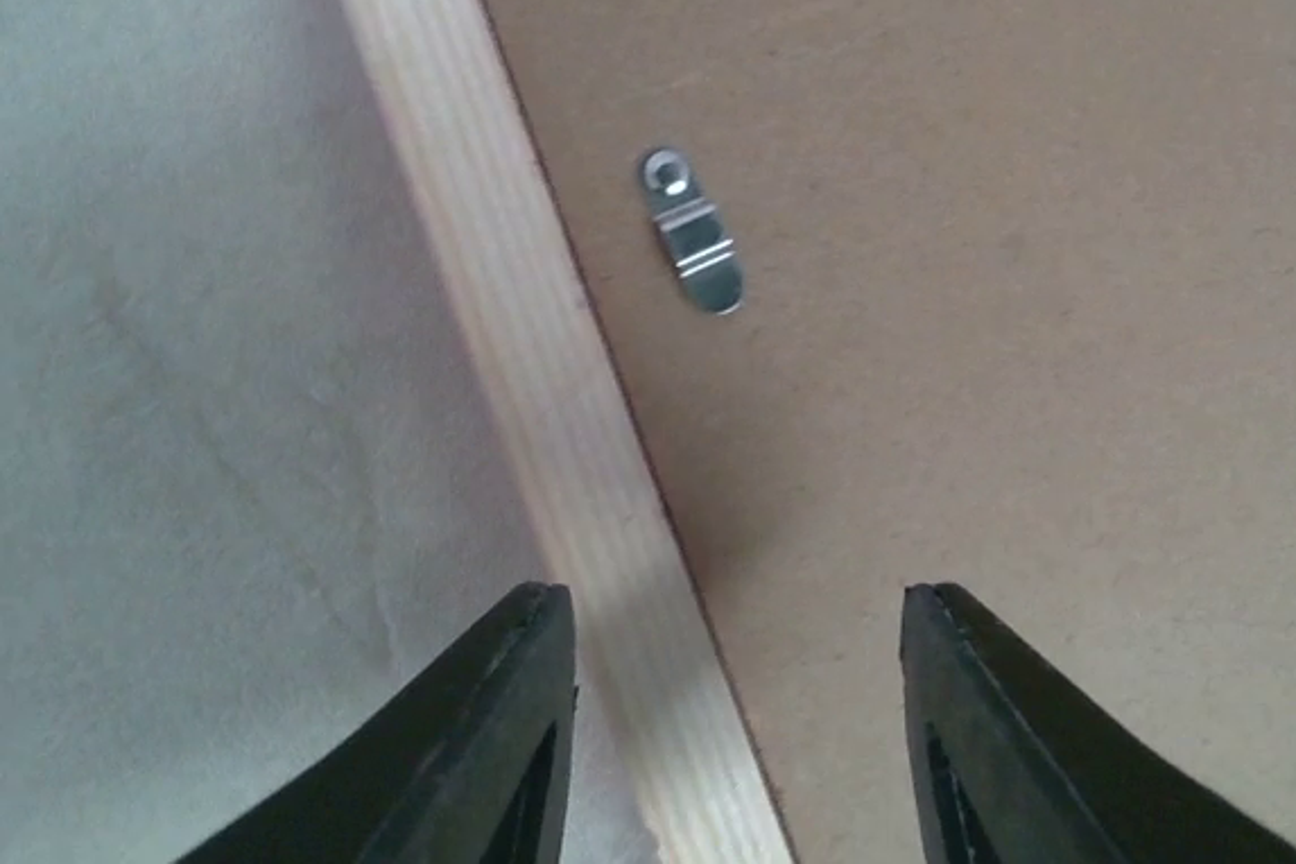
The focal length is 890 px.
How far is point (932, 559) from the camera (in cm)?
13.5
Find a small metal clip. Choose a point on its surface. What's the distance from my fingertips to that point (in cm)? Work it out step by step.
Where the fingertips would meet: at (739, 636), depth ≈ 9.5 cm
Small metal clip: at (695, 231), depth ≈ 12.7 cm
Ahead = object depth - fingertip depth = 12.7 - 9.5 = 3.2 cm
Right of the fingertips ≈ -0.6 cm
Down from the fingertips ≈ -4.7 cm
Distance = √(ahead² + right² + down²) = √(3.2² + (-0.6)² + (-4.7)²) = 5.7 cm
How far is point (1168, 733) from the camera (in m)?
0.143
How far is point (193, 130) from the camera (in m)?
0.116
